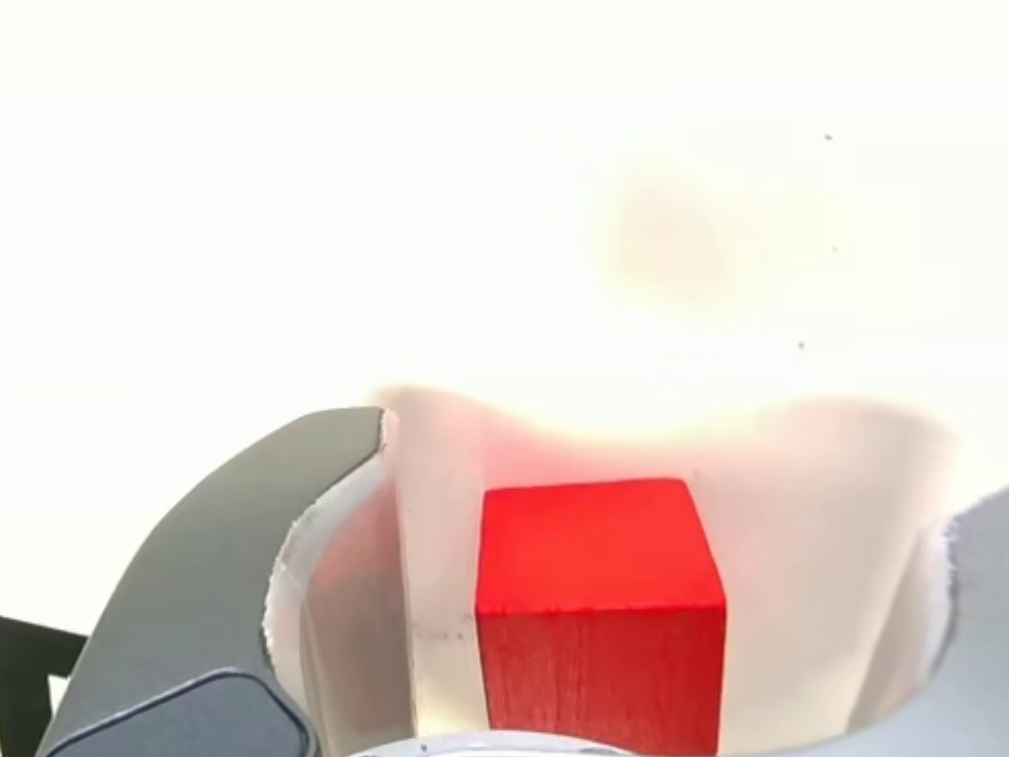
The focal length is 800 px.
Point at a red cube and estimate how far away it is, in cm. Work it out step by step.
Pixel: (597, 612)
Edges: (476, 617), (724, 617)
Size in pixels = 724 − 476 = 248 px
Actual size ≈ 3.7 cm
Depth = focal length × actual size ÷ size in pixels = 800 × 3.7 ÷ 248 = 11.9 cm
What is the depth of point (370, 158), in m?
0.137
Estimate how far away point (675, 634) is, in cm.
12.1
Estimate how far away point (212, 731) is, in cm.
6.9
